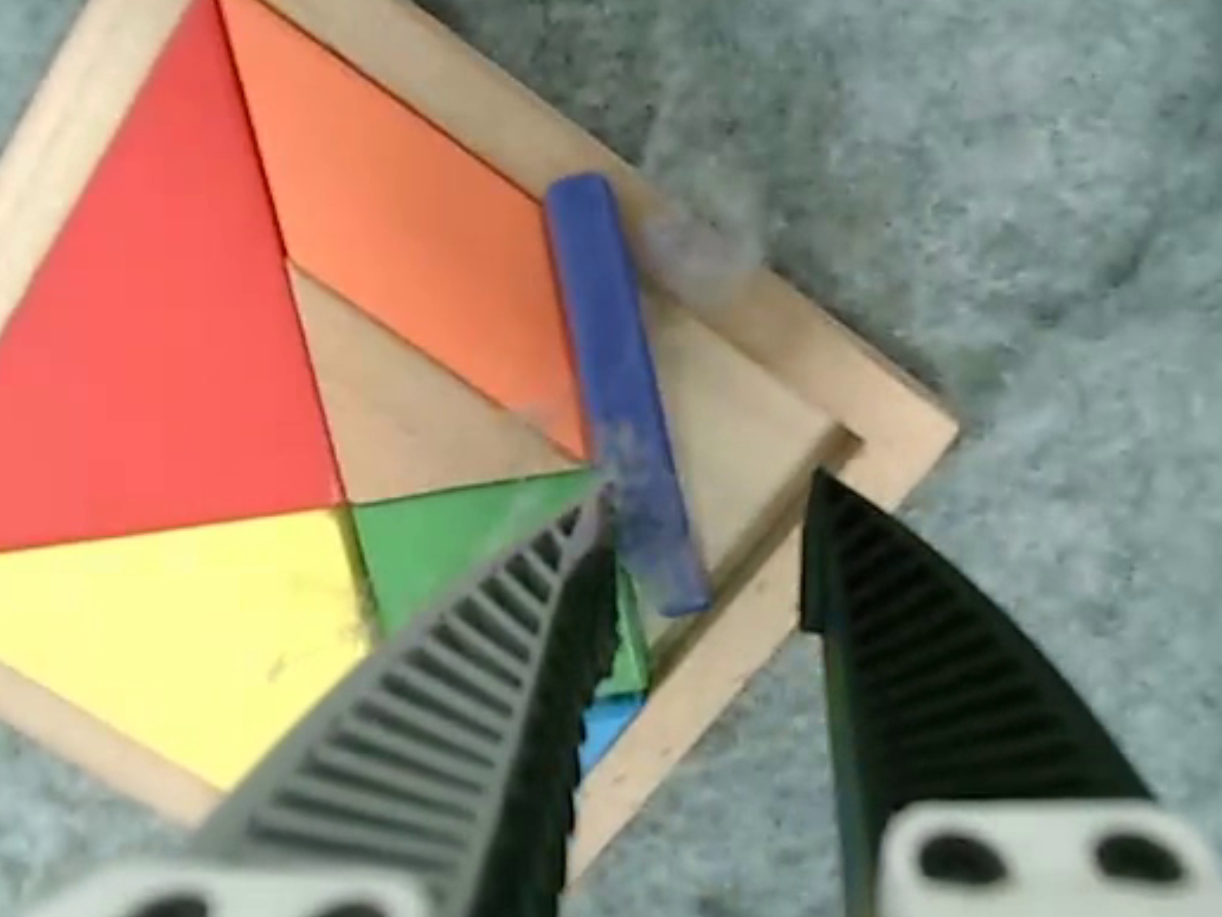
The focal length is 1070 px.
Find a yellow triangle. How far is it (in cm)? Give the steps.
Position in the image: (176, 624)
Endpoints: (32, 682), (372, 635)
Span in the image = sqrt((372 - 32)^2 + (682 - 635)^2) = 343 px
Real span: about 5.1 cm
Depth = focal length * real span / span in the image = 1070 * 5.1 / 343 = 15.9 cm
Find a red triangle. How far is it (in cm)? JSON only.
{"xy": [129, 340], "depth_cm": 14.1}
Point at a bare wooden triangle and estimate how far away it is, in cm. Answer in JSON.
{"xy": [413, 420], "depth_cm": 14.6}
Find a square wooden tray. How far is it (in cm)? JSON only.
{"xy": [886, 437], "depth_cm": 14.7}
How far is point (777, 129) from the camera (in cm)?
14.5
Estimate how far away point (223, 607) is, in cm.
15.3
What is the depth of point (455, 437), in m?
0.147
